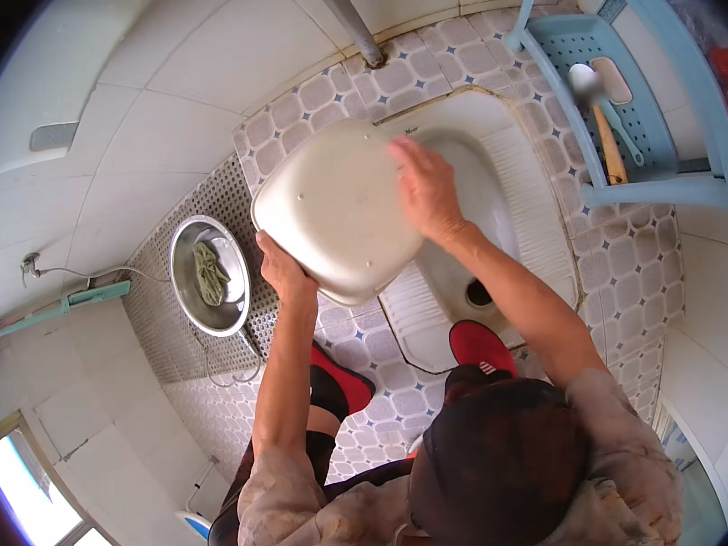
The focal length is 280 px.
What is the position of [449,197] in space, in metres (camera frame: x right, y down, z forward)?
(0.115, -0.103, 0.357)

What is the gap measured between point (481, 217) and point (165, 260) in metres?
0.996

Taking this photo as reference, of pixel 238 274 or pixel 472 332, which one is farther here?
pixel 238 274

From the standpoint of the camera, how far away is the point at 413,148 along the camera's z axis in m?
0.357

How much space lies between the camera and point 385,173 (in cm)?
36.7

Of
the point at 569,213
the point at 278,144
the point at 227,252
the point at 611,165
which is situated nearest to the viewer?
the point at 611,165

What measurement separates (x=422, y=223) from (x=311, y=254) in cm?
15.3

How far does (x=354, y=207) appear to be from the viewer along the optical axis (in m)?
0.365

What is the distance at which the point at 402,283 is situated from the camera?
20.24 inches

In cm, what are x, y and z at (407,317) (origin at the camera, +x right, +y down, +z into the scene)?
(8.2, 8.4, 52.3)

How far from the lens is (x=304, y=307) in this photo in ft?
1.268

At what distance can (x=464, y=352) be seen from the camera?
0.472 metres

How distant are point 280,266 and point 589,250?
531mm

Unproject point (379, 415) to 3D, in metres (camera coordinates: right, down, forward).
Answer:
(0.034, 0.327, 0.585)

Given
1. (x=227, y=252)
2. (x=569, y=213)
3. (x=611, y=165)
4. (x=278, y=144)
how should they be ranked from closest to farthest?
(x=611, y=165) → (x=569, y=213) → (x=278, y=144) → (x=227, y=252)

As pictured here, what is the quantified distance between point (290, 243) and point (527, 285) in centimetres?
32.2

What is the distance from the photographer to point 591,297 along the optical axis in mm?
401

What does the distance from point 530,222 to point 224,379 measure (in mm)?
1021

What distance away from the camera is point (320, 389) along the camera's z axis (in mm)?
516

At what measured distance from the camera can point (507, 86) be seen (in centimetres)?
36.8

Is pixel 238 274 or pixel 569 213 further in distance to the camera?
pixel 238 274

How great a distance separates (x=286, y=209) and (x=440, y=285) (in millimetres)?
346

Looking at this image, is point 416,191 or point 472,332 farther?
point 472,332
